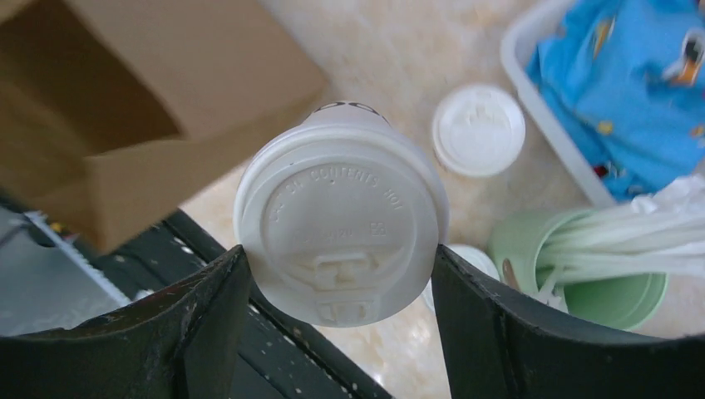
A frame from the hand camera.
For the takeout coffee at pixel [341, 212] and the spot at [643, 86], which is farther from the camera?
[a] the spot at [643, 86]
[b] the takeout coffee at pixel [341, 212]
a
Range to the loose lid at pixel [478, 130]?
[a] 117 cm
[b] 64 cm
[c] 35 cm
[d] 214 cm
c
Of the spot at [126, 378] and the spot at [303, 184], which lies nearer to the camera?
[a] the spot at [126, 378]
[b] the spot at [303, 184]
a
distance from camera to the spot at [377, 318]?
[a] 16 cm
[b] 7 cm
a
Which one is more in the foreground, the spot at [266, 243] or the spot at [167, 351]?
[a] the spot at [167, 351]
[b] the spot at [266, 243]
a
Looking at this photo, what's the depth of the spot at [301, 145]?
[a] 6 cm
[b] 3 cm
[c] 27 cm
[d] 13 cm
d
